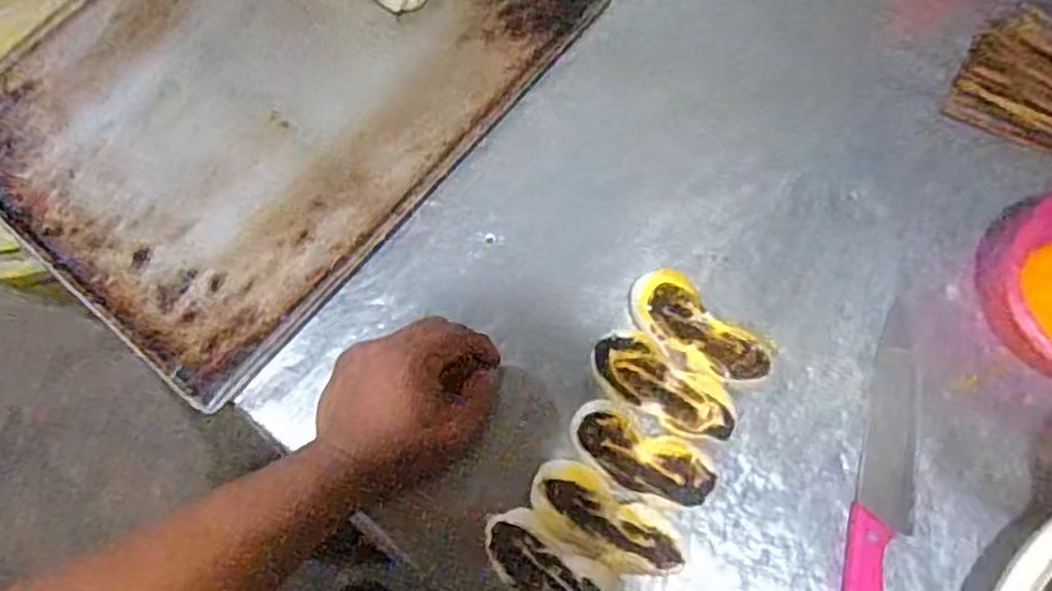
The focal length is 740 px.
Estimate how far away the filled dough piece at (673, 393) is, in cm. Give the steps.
Edges: (594, 344), (732, 432)
True size ≈ 11.0 cm
Size in the image = sqrt((732 - 594)^2 + (432 - 344)^2) = 164 px
Distance = focal length * true size / size in the image = 740 * 11.0 / 164 = 49.6 cm
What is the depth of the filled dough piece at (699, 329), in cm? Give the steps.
Edges: (633, 283), (772, 367)
True size ≈ 11.1 cm
Size in the image = sqrt((772 - 633)^2 + (367 - 283)^2) = 162 px
Distance = focal length * true size / size in the image = 740 * 11.1 / 162 = 50.7 cm
